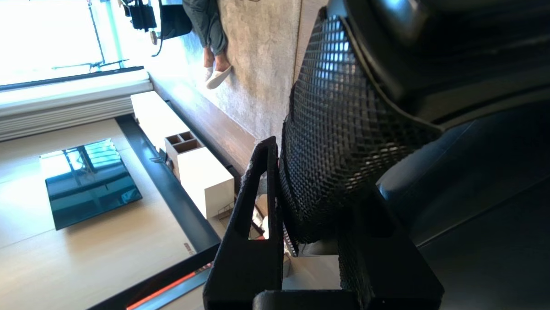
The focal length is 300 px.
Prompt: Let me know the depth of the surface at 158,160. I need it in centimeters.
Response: 370

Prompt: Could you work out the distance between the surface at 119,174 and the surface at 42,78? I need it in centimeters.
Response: 215

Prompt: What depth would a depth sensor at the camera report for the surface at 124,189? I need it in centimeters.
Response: 317

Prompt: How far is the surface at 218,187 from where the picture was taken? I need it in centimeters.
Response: 283

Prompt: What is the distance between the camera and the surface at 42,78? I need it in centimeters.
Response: 417

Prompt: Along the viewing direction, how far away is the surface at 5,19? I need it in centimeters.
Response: 367

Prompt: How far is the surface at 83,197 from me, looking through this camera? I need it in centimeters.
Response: 302

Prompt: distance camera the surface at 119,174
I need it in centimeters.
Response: 333

